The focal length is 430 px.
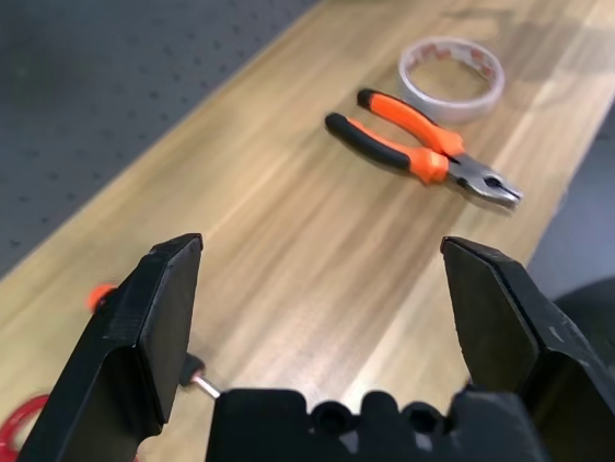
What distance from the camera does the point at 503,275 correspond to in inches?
3.80

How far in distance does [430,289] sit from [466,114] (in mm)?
159

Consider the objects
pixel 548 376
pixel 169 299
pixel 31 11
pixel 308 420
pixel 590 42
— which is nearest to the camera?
pixel 308 420

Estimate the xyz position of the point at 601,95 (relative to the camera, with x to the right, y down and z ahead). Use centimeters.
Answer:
(24.6, -11.4, 36.8)

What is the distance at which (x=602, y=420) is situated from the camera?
0.070 m

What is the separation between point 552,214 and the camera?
30.9cm

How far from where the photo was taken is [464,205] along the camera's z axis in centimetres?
31.4

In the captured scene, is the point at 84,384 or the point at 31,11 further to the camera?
the point at 31,11

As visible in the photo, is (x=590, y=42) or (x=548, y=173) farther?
(x=590, y=42)

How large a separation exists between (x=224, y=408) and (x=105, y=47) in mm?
279

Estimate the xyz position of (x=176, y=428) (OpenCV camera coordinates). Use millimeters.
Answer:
(-74, 112, 242)

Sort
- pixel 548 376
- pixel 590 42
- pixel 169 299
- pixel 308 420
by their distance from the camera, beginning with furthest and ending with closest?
pixel 590 42, pixel 169 299, pixel 548 376, pixel 308 420

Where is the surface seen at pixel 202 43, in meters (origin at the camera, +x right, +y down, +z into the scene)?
(-0.083, -0.148, 0.336)

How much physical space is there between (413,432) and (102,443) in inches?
2.07

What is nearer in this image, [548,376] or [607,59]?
[548,376]

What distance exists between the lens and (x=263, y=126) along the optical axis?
35.6 cm

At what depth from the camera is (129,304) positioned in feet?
0.292

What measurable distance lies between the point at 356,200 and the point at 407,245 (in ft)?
0.164

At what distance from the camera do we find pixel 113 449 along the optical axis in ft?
0.254

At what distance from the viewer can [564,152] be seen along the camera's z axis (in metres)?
0.337

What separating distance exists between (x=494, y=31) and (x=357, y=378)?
0.354 metres

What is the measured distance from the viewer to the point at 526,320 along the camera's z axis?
8.5 cm

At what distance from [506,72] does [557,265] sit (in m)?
0.699
